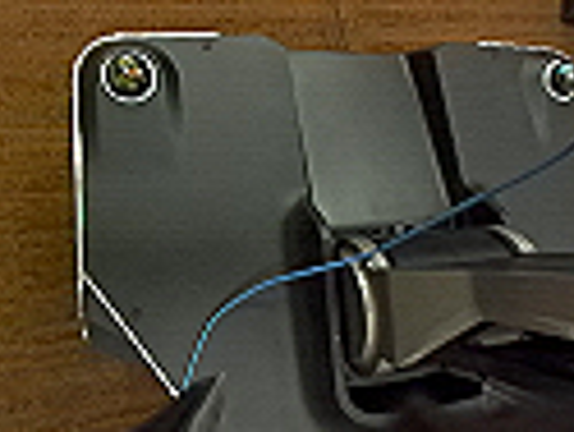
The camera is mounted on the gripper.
the point at 199,333 depth (from camera) (inches)	15.4
the point at 415,250 camera distance (inches)	14.3
distance from camera to the point at 484,209 (inches)	19.8
the point at 392,255 distance to camera (inches)	14.0
